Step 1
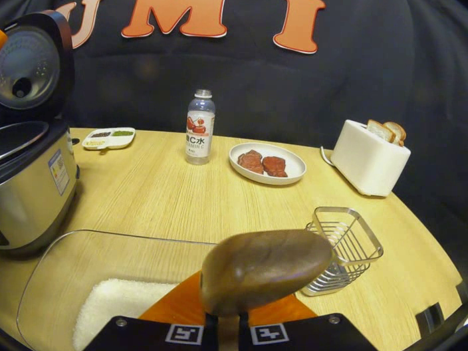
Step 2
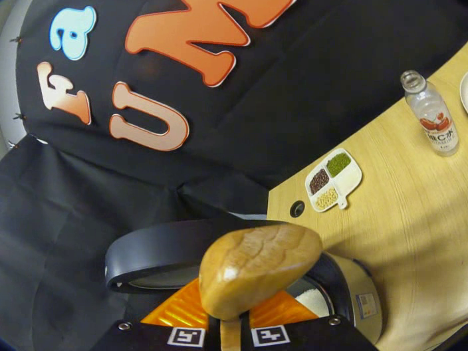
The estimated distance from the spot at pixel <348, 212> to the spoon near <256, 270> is 455 mm.
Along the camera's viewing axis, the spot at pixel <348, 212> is 446 mm out.
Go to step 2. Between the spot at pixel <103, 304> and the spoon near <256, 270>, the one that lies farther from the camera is the spot at pixel <103, 304>.
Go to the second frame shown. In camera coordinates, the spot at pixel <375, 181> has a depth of 411 mm.
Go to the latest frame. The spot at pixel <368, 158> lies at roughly 461 mm from the camera.
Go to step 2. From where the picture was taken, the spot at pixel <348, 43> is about 355 mm away.
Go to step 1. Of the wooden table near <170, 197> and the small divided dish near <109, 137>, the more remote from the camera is the small divided dish.
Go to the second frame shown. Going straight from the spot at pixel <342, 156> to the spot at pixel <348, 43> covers 338 mm.
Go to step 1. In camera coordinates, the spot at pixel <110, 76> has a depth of 590 mm.
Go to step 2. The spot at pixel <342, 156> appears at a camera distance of 530 mm.
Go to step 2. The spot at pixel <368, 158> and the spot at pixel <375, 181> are 83 mm apart.
